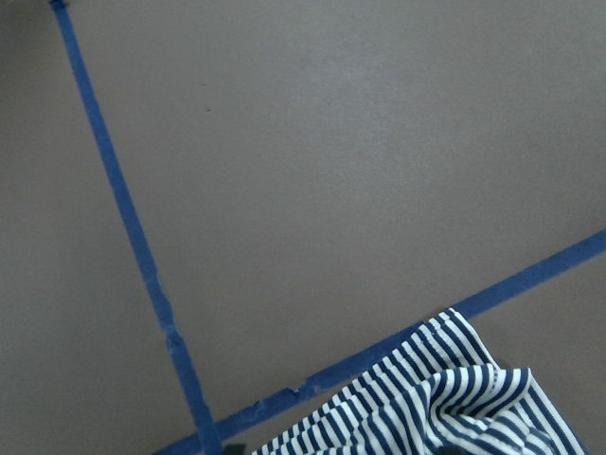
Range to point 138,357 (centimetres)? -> 25.0 centimetres.
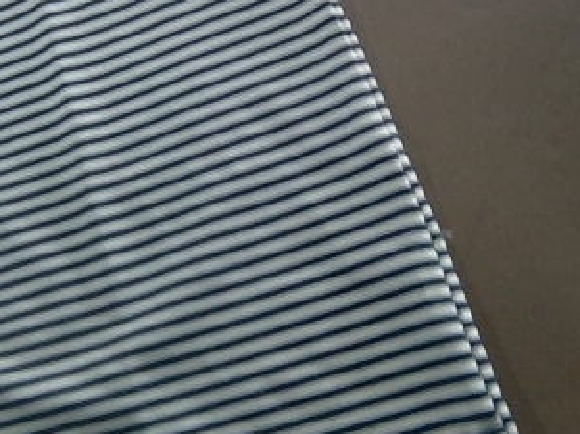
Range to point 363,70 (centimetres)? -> 30.6 centimetres.
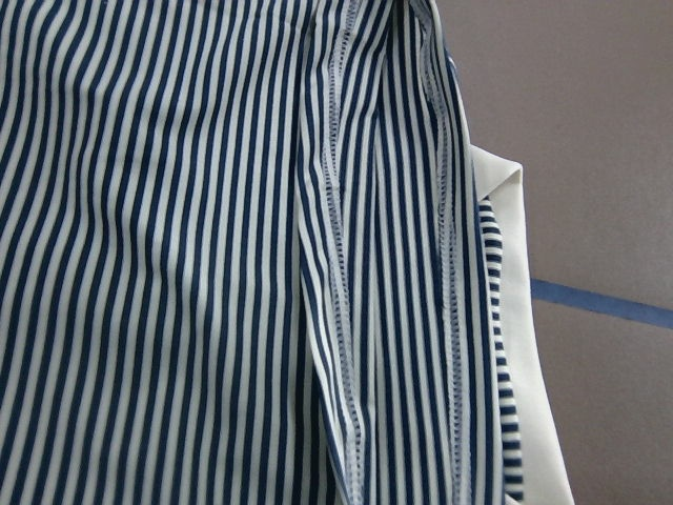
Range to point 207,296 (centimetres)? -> 18.6 centimetres.
